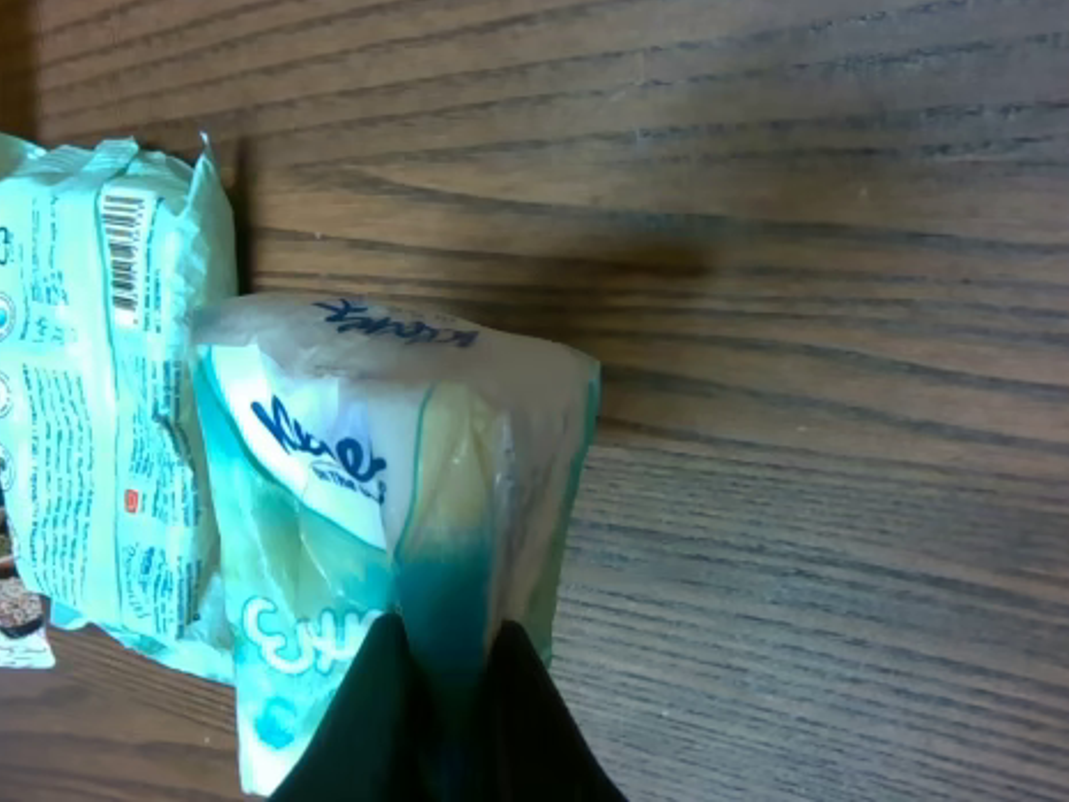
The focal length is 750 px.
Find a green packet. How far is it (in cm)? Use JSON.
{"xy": [106, 219], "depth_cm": 15.9}
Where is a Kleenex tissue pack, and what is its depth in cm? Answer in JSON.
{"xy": [398, 421], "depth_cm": 8.7}
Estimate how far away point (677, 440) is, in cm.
14.8
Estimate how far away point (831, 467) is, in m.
0.138
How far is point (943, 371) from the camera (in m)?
0.127
